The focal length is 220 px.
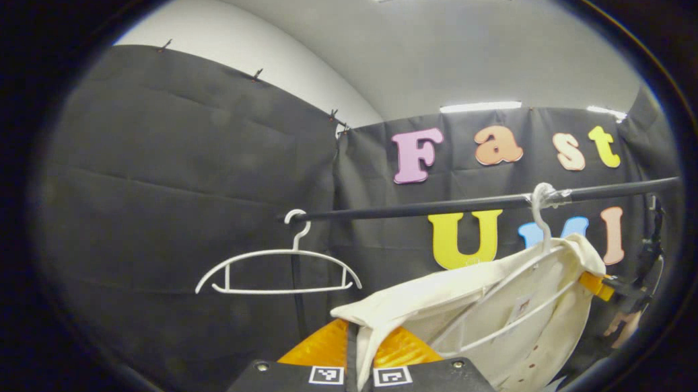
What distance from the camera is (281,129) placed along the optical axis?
1095 millimetres

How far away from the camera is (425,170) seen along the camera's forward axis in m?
1.029

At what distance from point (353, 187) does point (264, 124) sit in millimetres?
628

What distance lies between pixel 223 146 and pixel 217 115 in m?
0.192

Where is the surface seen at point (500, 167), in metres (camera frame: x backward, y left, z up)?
(-0.802, -0.690, 0.158)

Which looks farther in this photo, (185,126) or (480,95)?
(480,95)

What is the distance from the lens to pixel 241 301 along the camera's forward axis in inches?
27.14

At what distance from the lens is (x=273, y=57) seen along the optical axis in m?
1.268

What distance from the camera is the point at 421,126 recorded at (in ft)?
3.696

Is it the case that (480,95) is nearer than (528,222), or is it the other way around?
(528,222)

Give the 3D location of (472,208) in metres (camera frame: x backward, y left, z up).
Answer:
(-0.245, -0.160, -0.017)

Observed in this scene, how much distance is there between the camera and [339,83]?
198.2 centimetres

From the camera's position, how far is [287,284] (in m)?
0.862

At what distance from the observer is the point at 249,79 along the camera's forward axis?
983 mm

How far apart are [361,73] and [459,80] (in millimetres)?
1092

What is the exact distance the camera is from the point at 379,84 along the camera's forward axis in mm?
2165

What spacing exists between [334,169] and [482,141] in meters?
0.879

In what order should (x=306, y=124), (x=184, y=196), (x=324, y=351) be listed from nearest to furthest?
(x=324, y=351)
(x=184, y=196)
(x=306, y=124)

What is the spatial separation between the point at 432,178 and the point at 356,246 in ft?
1.758

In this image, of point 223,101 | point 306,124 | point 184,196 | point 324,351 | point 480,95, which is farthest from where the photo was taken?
point 480,95

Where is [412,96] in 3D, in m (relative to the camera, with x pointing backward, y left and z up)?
(-2.255, -0.750, 1.373)

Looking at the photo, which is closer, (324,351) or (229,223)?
(324,351)

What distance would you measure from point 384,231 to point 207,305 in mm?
865
